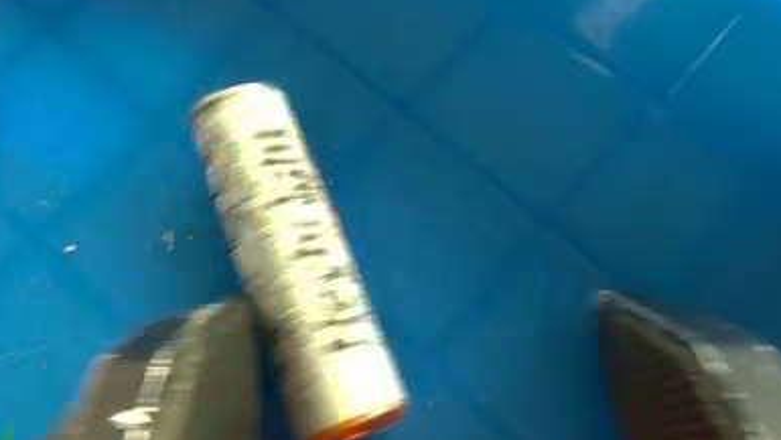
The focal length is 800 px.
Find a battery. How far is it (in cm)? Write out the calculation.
Position in the image: (299, 270)
Opposite edges: (235, 87), (359, 437)
Span in pixels = √((359 − 235)² + (437 − 87)²) = 371 px
Real span ≈ 4.7 cm
Distance from the camera = focal length × real span / span in pixels = 800 × 4.7 / 371 = 10.1 cm
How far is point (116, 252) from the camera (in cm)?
11.0
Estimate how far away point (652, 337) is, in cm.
8.9
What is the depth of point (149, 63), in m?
0.119
